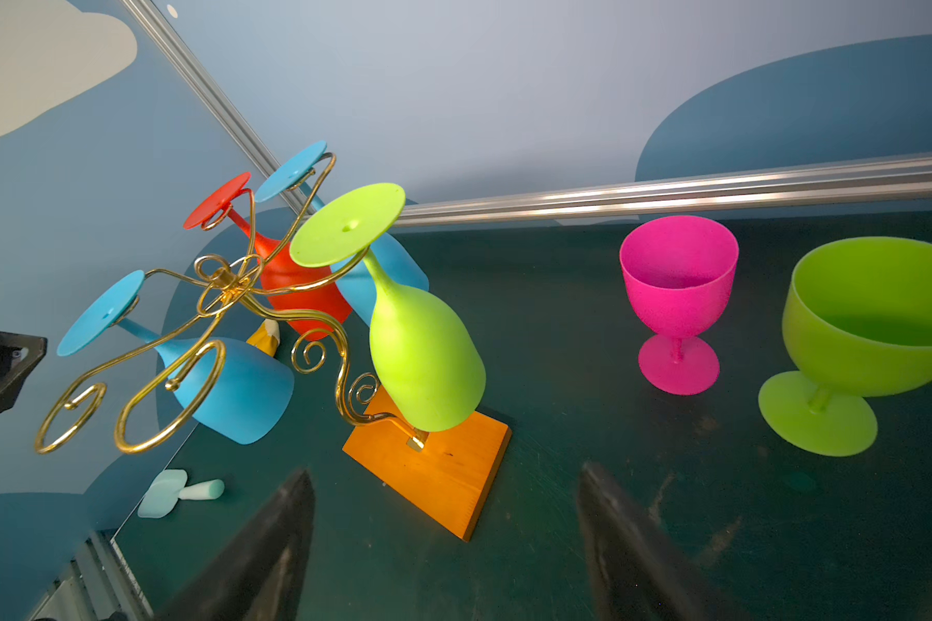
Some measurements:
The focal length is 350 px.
**Question:** Imagine someone sliding the green goblet at <854, 369> over to the pink goblet at <678, 255>. Right or left, in the image?
[A] right
[B] left
**Answer:** [B] left

**Question:** Seen from the camera, does the pink goblet at <678, 255> have to move closer or farther to get over to the green goblet at <854, 369>?
[A] farther
[B] closer
**Answer:** [B] closer

**Question:** As seen in the frame, should the green goblet at <854, 369> be carried up or down to reach the pink goblet at <678, 255>?
[A] up
[B] down
**Answer:** [A] up

